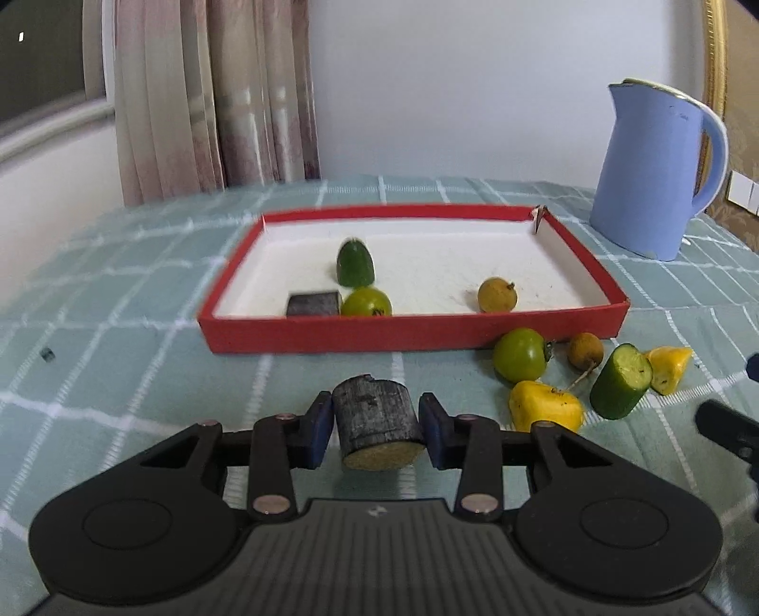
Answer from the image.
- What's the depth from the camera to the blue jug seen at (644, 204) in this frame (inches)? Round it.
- 13 inches or so.
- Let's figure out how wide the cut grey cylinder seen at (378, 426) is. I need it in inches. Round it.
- 1 inch or so.
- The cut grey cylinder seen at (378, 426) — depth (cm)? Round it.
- Close to 12 centimeters.
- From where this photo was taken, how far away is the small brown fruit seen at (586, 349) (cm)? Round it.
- It's 21 centimeters away.
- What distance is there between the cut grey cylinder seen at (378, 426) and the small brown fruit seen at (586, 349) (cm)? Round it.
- It's about 17 centimeters.
